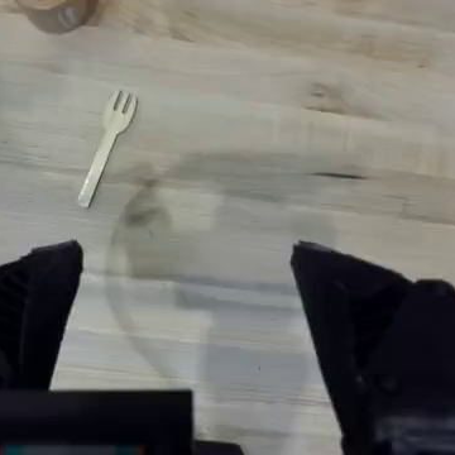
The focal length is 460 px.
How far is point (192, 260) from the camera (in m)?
0.444
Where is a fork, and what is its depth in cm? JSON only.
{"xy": [121, 105], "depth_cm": 42.6}
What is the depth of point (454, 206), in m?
0.455
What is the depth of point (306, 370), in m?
0.460
